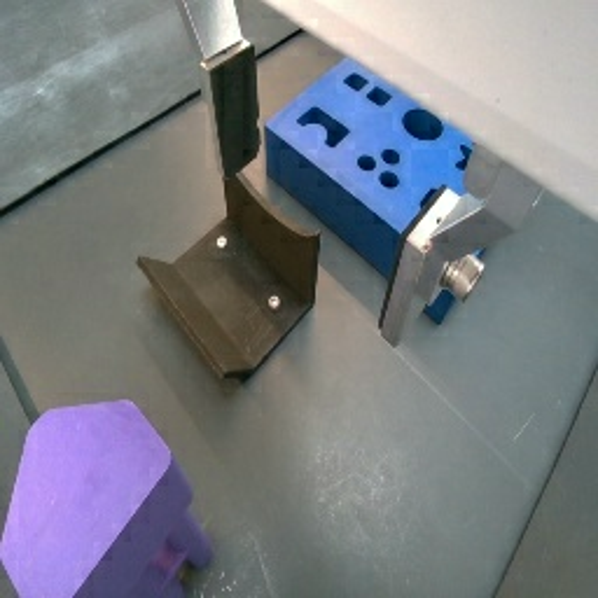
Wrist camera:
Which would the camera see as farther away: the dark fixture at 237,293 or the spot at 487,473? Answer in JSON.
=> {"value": "dark fixture at 237,293"}
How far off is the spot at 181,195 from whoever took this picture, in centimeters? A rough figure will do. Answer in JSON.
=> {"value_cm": 41}
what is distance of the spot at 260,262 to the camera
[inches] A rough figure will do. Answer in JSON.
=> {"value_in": 14}
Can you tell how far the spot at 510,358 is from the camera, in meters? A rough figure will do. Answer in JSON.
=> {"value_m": 0.32}
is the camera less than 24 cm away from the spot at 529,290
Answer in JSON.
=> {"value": false}
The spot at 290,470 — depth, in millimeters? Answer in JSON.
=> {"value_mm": 277}
